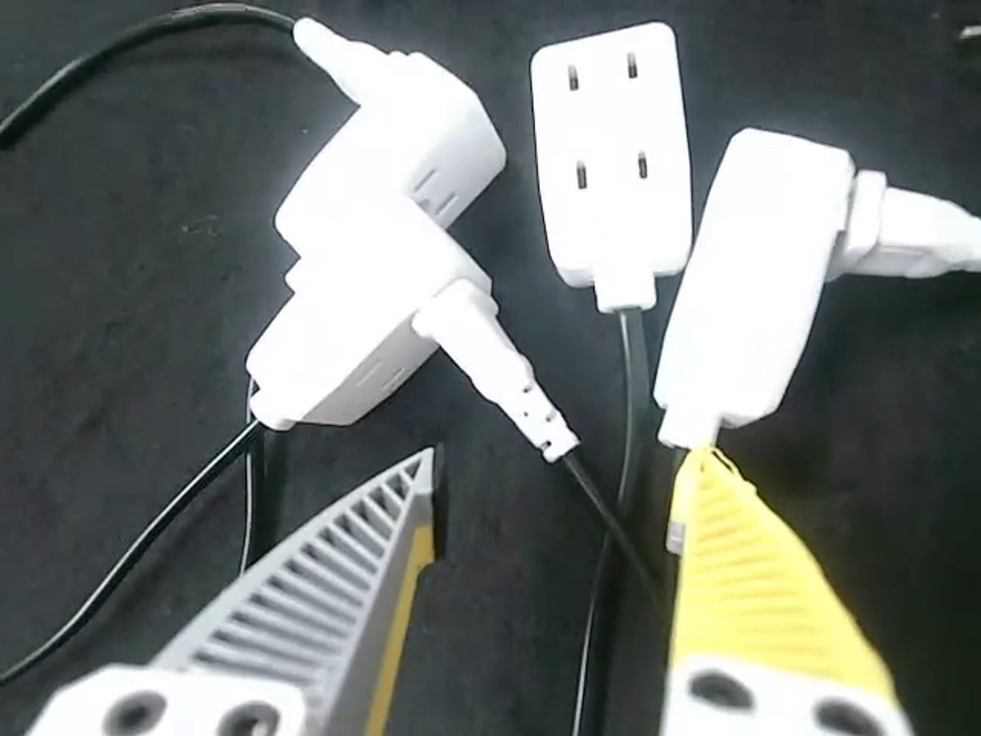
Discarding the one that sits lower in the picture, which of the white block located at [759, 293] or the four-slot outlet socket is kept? the four-slot outlet socket
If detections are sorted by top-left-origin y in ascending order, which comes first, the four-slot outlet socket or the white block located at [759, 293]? the four-slot outlet socket
